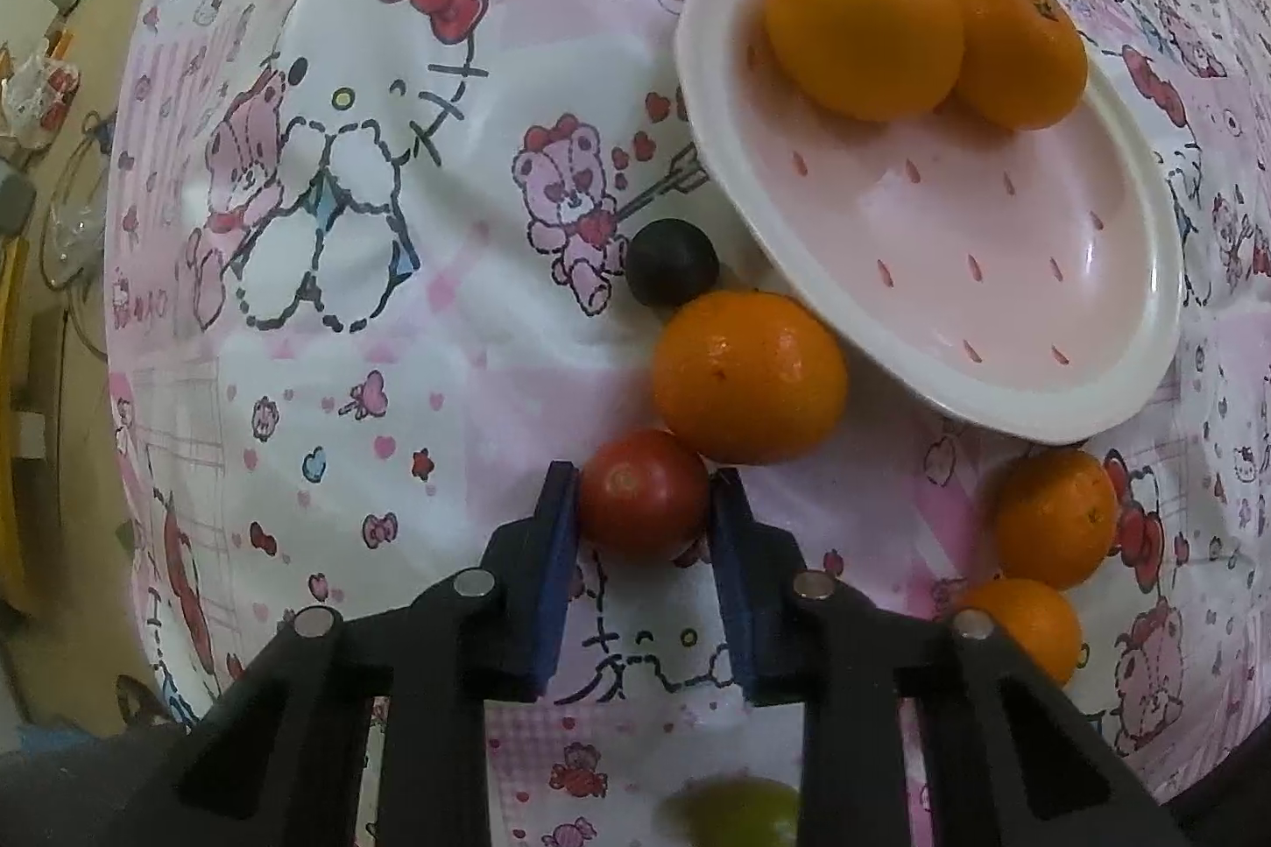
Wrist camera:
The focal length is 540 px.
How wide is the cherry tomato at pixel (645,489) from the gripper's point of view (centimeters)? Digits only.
2.7

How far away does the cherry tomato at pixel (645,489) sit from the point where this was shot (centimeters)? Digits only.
10.5

